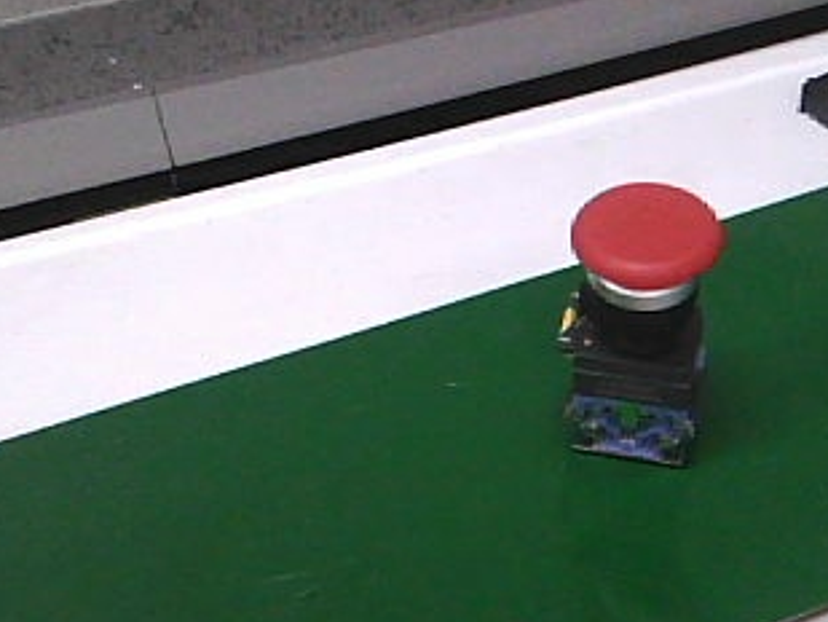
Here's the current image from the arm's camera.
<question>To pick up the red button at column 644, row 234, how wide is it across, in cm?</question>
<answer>4 cm</answer>
